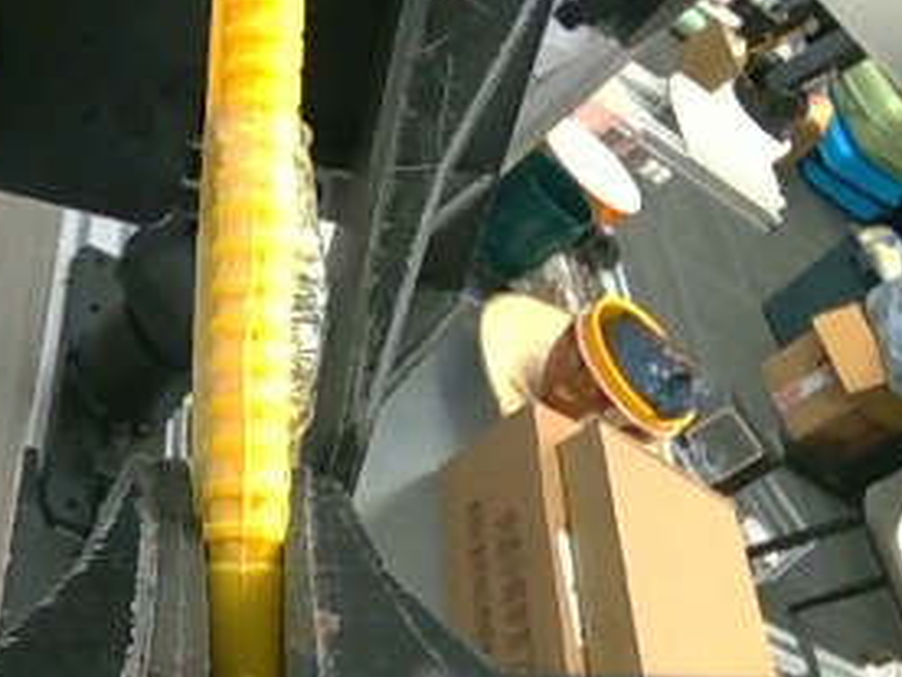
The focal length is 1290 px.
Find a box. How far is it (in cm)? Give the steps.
Pixel: (596, 560)
Edge pixels: (450, 539), (744, 547)
Size in pixels = sqrt((744 - 450)**2 + (547 - 539)**2) = 294 px
True size ~ 18.3 cm
Depth = focal length * true size / size in pixels = 1290 * 18.3 / 294 = 80.3 cm
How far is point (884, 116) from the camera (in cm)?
442.3
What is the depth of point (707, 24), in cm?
150.0
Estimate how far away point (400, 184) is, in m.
0.17
